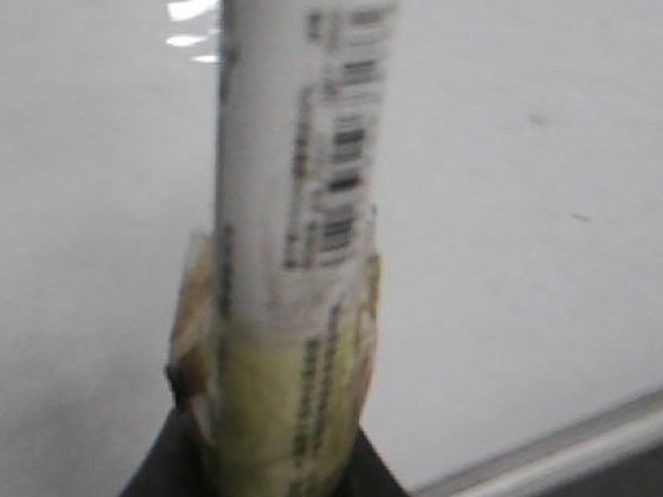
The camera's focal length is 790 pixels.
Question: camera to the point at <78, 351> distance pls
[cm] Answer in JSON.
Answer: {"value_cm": 19.5}

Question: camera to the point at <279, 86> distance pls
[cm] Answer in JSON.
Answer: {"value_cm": 6.5}

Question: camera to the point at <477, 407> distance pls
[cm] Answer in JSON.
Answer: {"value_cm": 24.2}

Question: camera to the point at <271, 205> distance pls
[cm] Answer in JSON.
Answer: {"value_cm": 7.1}

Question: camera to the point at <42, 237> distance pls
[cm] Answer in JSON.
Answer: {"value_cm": 18.2}

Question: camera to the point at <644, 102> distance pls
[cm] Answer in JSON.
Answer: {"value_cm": 22.0}

